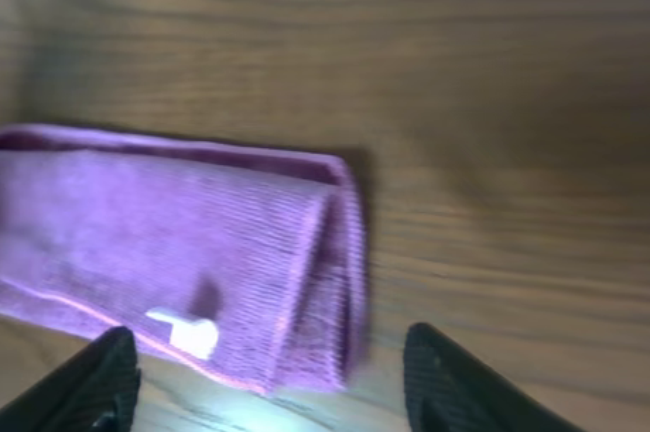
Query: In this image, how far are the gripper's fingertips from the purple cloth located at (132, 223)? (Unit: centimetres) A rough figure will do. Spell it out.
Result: fifteen centimetres
